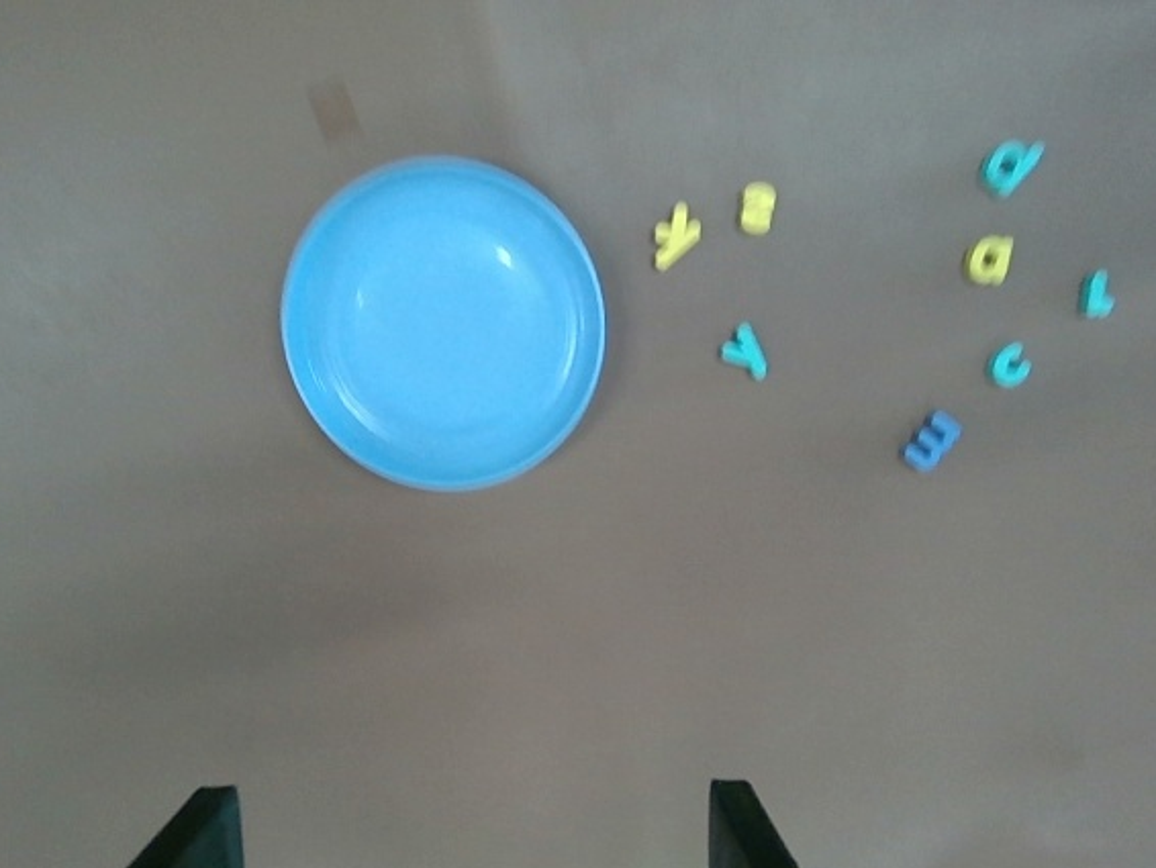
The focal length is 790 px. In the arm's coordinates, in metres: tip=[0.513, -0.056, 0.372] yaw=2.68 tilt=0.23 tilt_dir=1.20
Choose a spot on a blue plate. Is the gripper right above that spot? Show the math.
Blue plate: pixel (444, 305)
Where the gripper would land: (500, 419)
Offset right in the picture ≈ -0.033 m
Offset up in the picture ≈ 0.073 m
Picture right, in the arm's axes = (cos(yaw), sin(yaw)) = (cos(2.68), sin(2.68)) = (-0.895, 0.445)
Picture up, in the arm's axes = (-sin(yaw), cos(yaw)) = (-0.445, -0.895)
Move = offset right × picture right + offset up × picture up = -0.033 × (-0.895, 0.445) + 0.073 × (-0.445, -0.895) = (-0.003, -0.080) m
Goal = tip + move = (0.513, -0.056) + (-0.003, -0.080) = (0.510, -0.136) m
Distance to move = √((-0.003)² + (-0.080)²) = 0.080 m
Lined up (within 0.02 m)? 0.080 ≥ 0.02, so no
